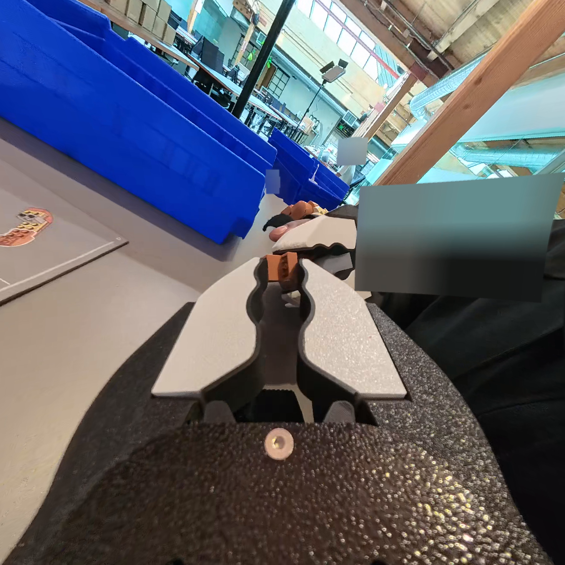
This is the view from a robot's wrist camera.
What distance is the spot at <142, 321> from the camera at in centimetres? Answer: 16.9 centimetres
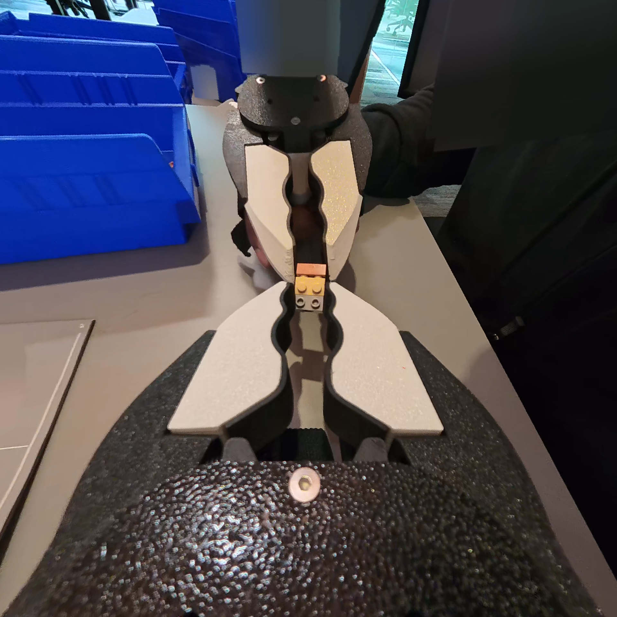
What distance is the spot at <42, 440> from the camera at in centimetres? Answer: 15.0 centimetres
